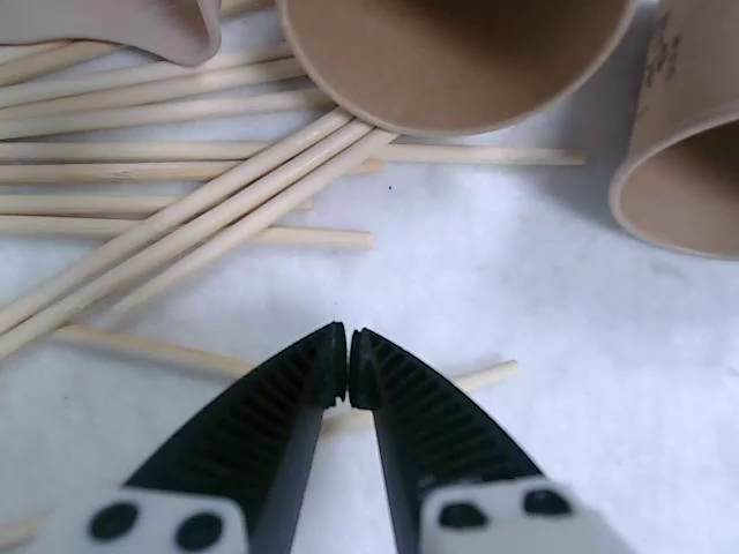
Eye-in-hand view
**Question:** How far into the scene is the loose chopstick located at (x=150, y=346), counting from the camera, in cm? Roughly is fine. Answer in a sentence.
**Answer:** The distance between the lens and the loose chopstick located at (x=150, y=346) is 14 centimeters.

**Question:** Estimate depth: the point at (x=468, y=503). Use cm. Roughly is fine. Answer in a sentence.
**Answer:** The z-distance from the camera to the point at (x=468, y=503) is 8 centimeters.

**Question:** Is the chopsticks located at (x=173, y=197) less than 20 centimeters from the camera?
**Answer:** yep

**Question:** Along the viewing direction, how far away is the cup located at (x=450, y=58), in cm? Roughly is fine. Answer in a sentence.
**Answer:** Relative to the camera, the cup located at (x=450, y=58) sits at a depth of 15 centimeters.

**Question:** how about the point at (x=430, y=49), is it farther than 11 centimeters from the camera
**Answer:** yep

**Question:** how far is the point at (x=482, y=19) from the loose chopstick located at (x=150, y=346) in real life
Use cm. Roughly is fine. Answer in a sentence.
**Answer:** Measured in 3D, the distance from the loose chopstick located at (x=150, y=346) to the point at (x=482, y=19) is 13 centimeters.

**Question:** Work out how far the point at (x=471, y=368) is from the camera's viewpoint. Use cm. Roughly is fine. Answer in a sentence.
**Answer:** From the look of it, the point at (x=471, y=368) is 15 centimeters from the camera.

